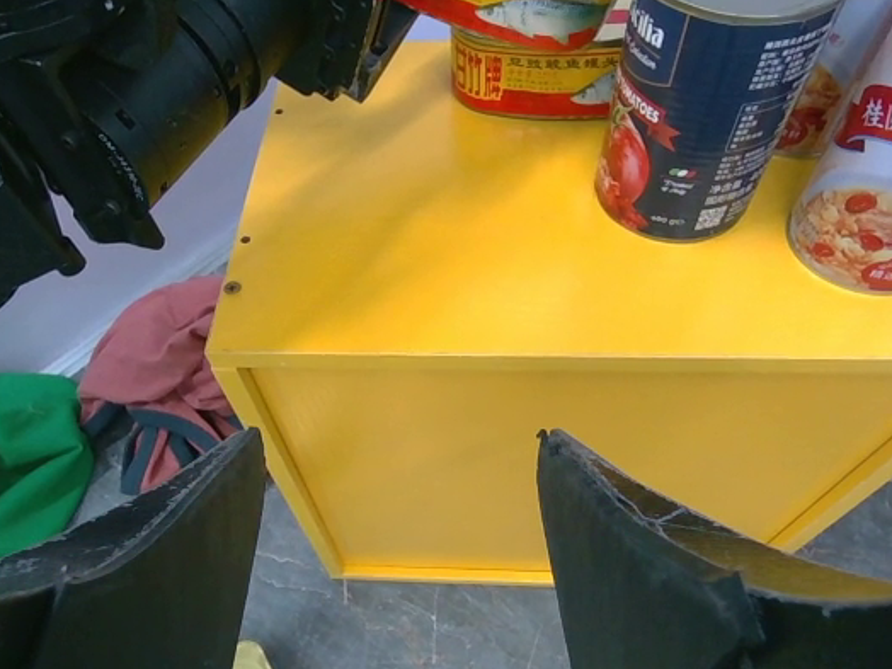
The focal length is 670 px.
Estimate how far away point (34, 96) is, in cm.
18.6
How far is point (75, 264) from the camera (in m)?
0.22
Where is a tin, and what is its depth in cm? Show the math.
Position in the image: (526, 5)
Edges: (416, 8), (606, 8)
Apparent size = 606 − 416 = 190 px
Physical size ≈ 8.6 cm
Distance = focal length × physical size ÷ apparent size = 670 × 8.6 ÷ 190 = 30.3 cm
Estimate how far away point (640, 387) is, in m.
0.30
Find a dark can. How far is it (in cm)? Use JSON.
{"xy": [722, 41], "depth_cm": 22.9}
